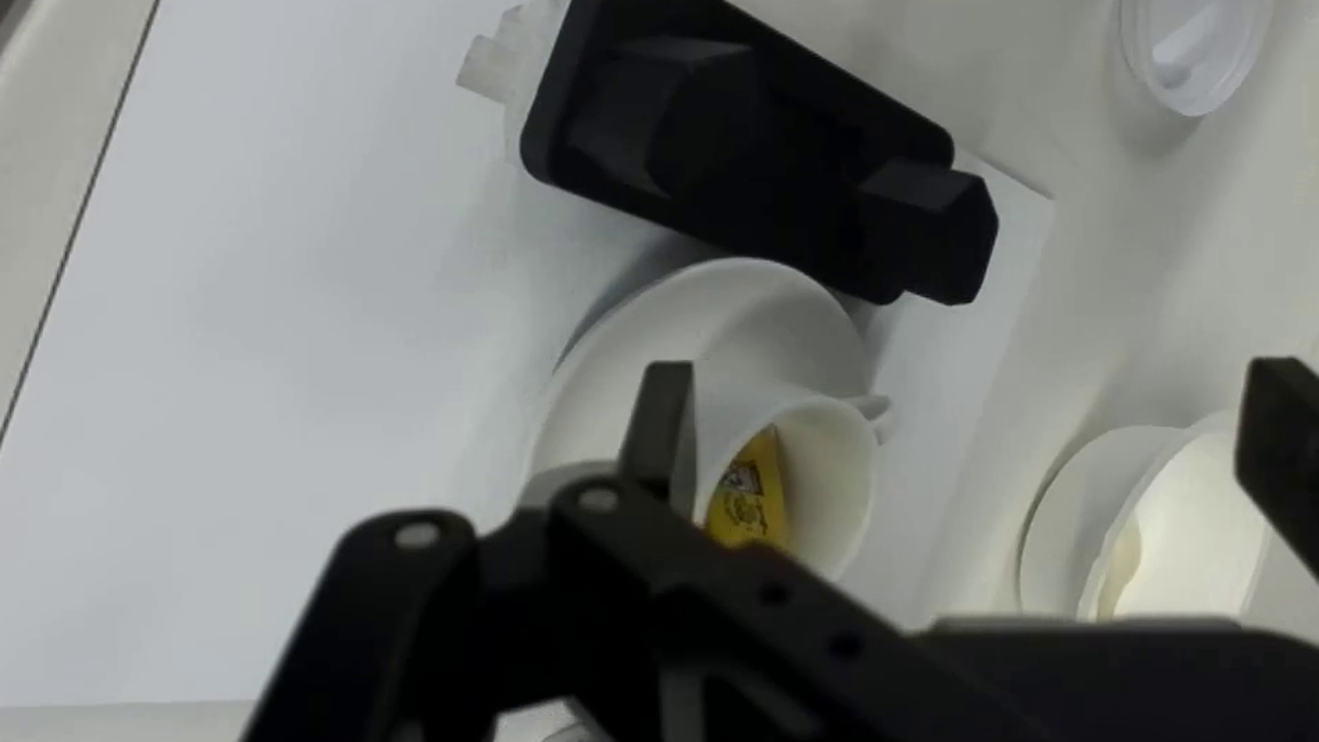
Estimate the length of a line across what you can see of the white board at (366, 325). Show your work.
Real size ≈ 10.9 cm
Edge pixels: (79, 225), (535, 385)
Apparent size = √((535 - 79)² + (385 - 225)²) = 483 px
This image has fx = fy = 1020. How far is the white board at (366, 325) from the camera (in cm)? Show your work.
Distance = focal length · real size / apparent size = 1020 · 10.9 / 483 = 23.0 cm
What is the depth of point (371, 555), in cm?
10.4
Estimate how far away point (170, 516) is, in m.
0.225
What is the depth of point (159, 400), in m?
0.217
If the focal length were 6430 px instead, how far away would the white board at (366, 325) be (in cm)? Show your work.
Distance = focal length · real size / apparent size = 6430 · 10.9 / 483 = 145.1 cm
